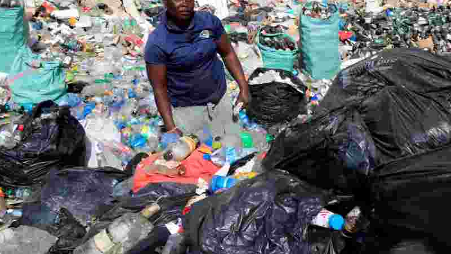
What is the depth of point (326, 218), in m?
2.22
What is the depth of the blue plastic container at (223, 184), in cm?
268.4
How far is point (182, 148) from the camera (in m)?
3.07
